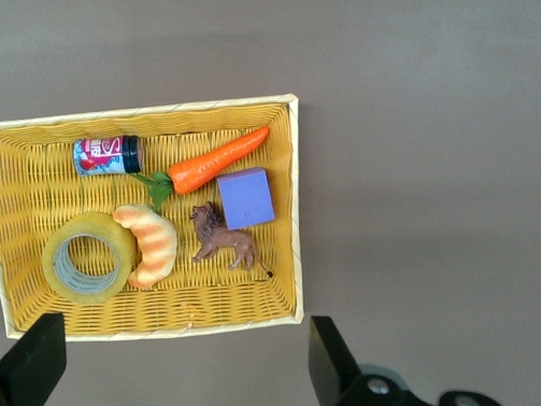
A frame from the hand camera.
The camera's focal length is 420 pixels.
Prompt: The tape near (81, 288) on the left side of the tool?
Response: yes

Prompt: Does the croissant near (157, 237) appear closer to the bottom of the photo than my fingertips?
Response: No.

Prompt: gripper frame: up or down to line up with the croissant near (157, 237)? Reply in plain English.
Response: To aim directly at the croissant near (157, 237), the end effector must shift, in its own frame, down.

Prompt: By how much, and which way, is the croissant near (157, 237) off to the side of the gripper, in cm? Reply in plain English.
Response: The TCP must translate sideways to align with the croissant near (157, 237), by 6.5 centimetres left.

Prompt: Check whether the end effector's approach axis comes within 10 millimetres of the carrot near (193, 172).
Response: no

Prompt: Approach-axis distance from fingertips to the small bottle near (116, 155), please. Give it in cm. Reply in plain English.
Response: The approach-axis offset between the TCP and the small bottle near (116, 155) is 35.1 centimetres.

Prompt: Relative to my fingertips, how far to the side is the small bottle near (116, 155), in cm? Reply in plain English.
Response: To line the gripper up with the small bottle near (116, 155), it needs to move 11.0 centimetres left.

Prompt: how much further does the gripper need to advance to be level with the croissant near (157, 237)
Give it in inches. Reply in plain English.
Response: Projected onto the approach axis, the distance from the fingertips to the croissant near (157, 237) comes to 14.5 inches.

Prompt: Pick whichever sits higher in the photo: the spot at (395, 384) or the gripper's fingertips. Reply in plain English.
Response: In the photo, the gripper's fingertips appear higher than the spot at (395, 384).

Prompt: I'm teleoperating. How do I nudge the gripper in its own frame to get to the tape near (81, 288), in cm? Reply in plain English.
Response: In the end effector's own frame, reaching the tape near (81, 288) takes a move of 16.6 centimetres left, 13.3 centimetres down and 36.9 centimetres forward.

